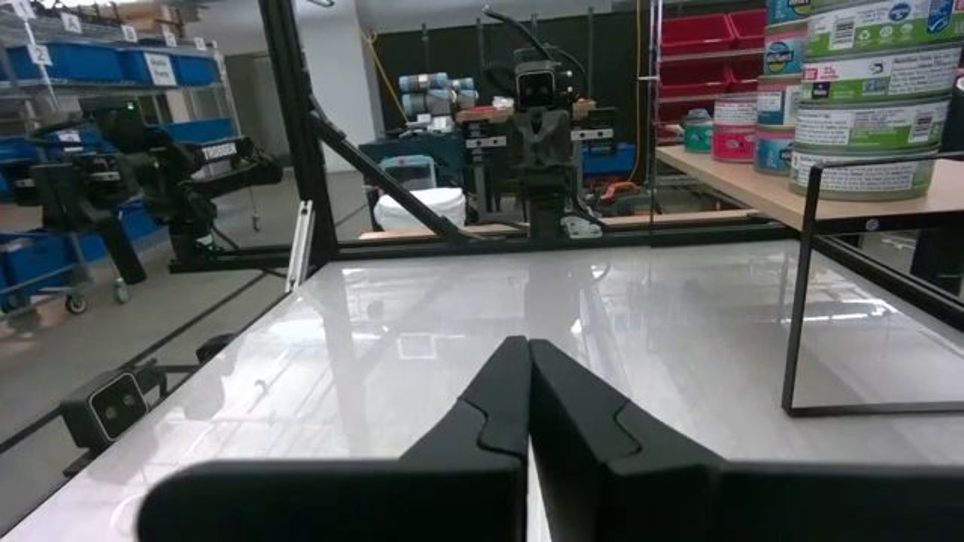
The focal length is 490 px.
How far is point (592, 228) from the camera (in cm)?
77.4
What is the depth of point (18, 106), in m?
2.80
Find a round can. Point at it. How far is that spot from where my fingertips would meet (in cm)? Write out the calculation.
Where the fingertips would meet: pixel (530, 356), depth ~ 10.9 cm
Round can: pixel (895, 125), depth ~ 30.9 cm
Forward = object depth - fingertip depth = 30.9 - 10.9 = 20.0 cm
Right of the fingertips ~ 25.3 cm
Down from the fingertips ~ -11.3 cm
Distance = sqrt(forward**2 + right**2 + down**2) = sqrt(20.0**2 + 25.3**2 + (-11.3)**2) = 34.2 cm
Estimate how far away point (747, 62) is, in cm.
391.8
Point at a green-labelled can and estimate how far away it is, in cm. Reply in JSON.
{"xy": [878, 24], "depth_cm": 29.6}
